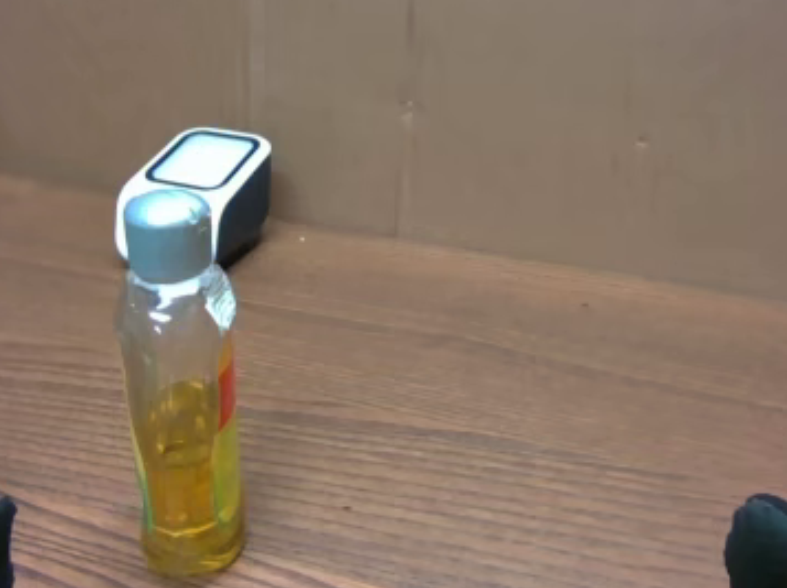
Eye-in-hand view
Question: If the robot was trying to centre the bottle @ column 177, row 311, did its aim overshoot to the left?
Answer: No

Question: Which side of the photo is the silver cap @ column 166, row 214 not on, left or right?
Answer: Right

